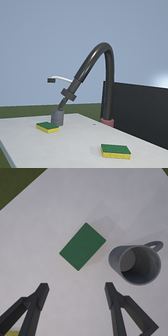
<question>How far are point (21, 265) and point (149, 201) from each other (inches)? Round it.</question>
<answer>16 inches</answer>
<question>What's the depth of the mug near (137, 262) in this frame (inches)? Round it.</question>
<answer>9 inches</answer>
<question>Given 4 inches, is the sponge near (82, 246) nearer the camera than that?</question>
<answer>no</answer>
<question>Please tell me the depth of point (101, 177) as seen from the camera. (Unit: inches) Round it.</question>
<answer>9 inches</answer>
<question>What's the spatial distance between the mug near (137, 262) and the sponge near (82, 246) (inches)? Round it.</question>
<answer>6 inches</answer>
